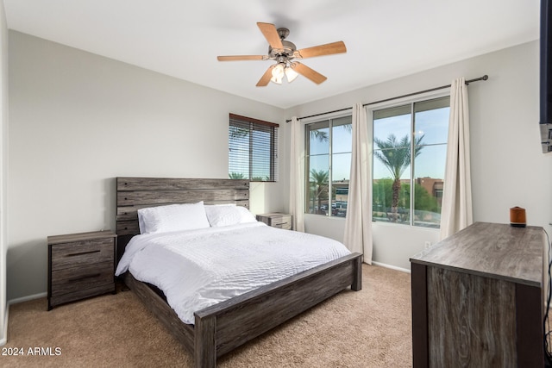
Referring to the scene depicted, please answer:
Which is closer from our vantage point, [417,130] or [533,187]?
[533,187]

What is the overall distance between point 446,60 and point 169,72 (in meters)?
3.55

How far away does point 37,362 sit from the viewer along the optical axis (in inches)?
68.6

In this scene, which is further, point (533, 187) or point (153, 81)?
point (153, 81)

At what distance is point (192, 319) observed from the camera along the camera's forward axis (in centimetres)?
162

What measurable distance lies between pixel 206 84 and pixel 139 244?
2.51 m

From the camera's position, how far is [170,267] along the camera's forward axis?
2.08 meters

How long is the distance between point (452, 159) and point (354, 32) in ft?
6.03

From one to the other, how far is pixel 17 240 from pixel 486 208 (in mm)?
4989

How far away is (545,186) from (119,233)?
182 inches

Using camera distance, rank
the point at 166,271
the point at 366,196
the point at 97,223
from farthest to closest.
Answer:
the point at 366,196 > the point at 97,223 > the point at 166,271

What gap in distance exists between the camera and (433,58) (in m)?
3.08

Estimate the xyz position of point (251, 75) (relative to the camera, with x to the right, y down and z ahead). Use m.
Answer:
(-0.35, -1.53, 3.60)

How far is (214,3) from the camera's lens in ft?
7.04

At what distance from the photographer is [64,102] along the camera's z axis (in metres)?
2.80

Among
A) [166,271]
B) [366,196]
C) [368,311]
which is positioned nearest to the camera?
[166,271]

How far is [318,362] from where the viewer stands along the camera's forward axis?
1.76m

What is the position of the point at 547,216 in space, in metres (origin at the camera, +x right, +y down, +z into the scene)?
(2.70, 0.33, 2.55)

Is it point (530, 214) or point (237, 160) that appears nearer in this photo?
point (530, 214)

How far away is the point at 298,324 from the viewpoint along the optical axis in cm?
222

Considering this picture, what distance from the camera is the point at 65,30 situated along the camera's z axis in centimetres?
255

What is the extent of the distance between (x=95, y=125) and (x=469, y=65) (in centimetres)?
444

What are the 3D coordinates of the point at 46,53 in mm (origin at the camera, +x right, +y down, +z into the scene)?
(-2428, -1376, 2705)
